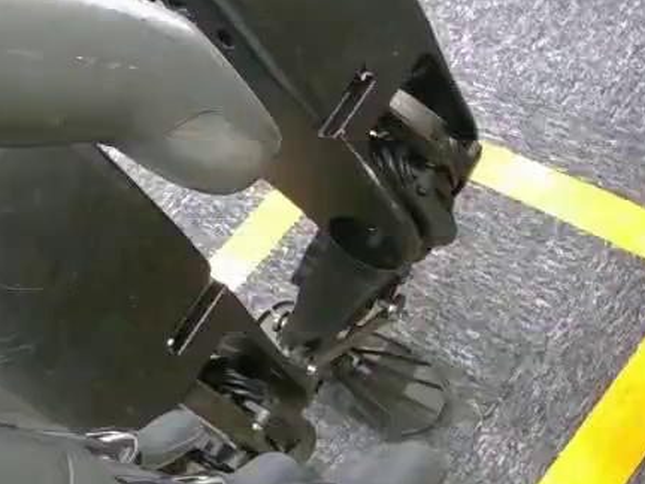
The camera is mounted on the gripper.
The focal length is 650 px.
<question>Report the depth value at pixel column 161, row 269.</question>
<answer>22.5 cm</answer>
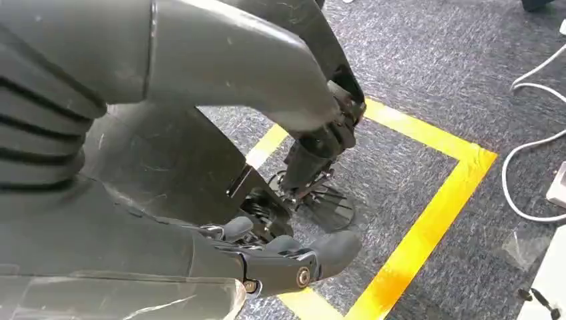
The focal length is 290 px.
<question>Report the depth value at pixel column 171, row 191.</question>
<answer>21.4 cm</answer>
